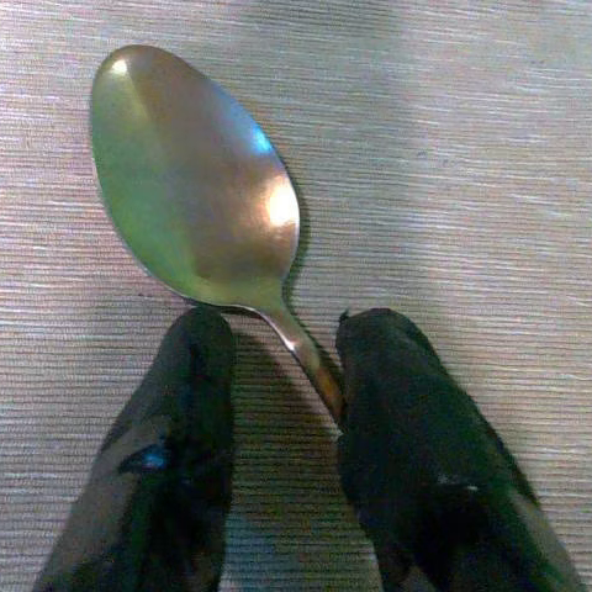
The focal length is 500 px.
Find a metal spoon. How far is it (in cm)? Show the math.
Location: (195, 184)
Edges: (164, 282), (293, 183)
Size in pixels = sqrt((293 - 164)^2 + (282 - 183)^2) = 163 px
Physical size: about 3.7 cm
Distance = focal length * physical size / size in pixels = 500 * 3.7 / 163 = 11.3 cm
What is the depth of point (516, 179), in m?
0.127
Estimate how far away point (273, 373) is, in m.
0.103
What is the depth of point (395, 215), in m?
0.120
